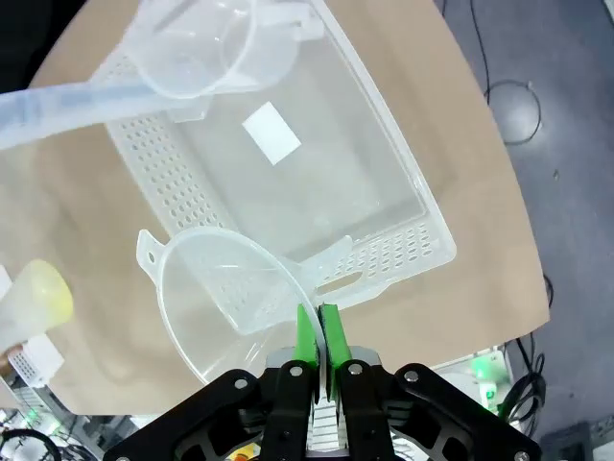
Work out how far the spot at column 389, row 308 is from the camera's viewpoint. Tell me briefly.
About 35.5 centimetres.
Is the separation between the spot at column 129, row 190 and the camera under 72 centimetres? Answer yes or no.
yes
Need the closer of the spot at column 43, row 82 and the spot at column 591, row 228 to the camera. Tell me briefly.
The spot at column 43, row 82, I think.
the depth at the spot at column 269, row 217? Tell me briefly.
35.0 centimetres from the camera.
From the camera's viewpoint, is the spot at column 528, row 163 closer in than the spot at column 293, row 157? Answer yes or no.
no
